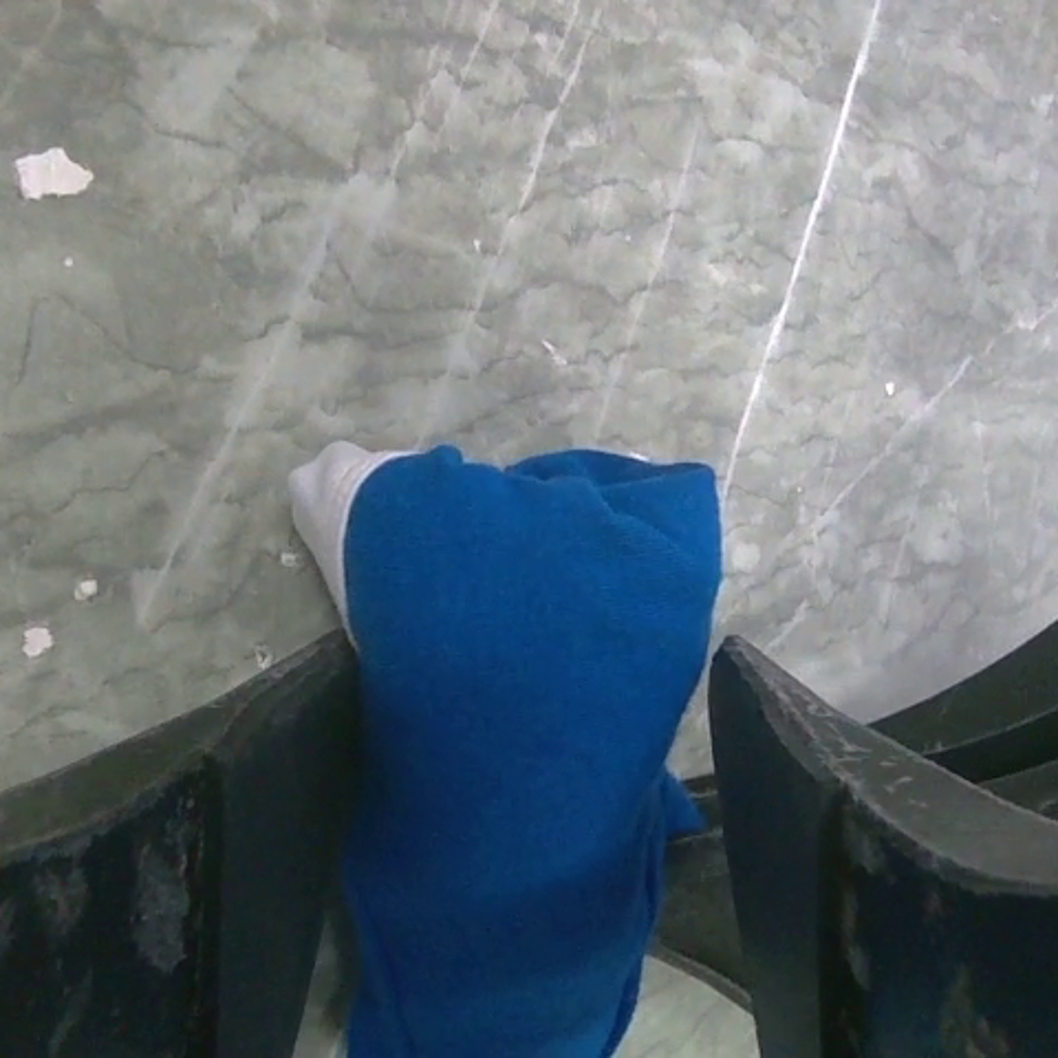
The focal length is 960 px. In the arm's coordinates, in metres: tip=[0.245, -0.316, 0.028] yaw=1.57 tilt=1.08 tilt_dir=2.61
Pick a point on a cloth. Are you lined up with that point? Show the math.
Cloth: at (525, 574)
Spot straight below the gripper: (527, 646)
Offset right in the picture ≈ -0.015 m
Offset up in the picture ≈ 0.013 m
Picture right, in the arm's axes = (cos(yaw), sin(yaw)) = (cos(1.57), sin(1.57)) = (0.001, 1.000)
Picture up, in the arm's axes = (-sin(yaw), cos(yaw)) = (-1.000, 0.001)
Move = offset right * picture right + offset up * picture up = -0.015 * (0.001, 1.000) + 0.013 * (-1.000, 0.001) = (-0.013, -0.015) m
New position = tip + move = (0.245, -0.316) + (-0.013, -0.015) = (0.232, -0.331) m
Distance to move = sqrt((-0.013)^2 + (-0.015)^2) = 0.01985 m
Lined up (within 0.02 m)? 0.01985 < 0.02, so yes
